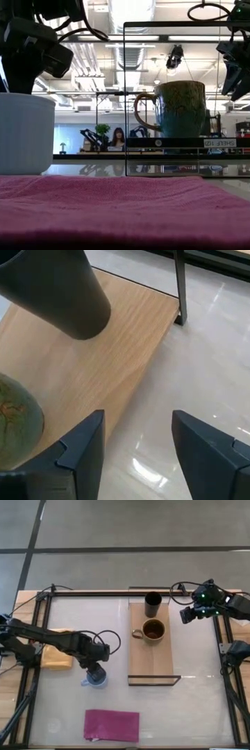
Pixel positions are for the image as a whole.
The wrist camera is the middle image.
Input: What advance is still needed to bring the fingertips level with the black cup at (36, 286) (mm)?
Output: The black cup at (36, 286): 73 mm.
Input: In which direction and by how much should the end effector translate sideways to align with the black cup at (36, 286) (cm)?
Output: Maybe 6.8 cm left.
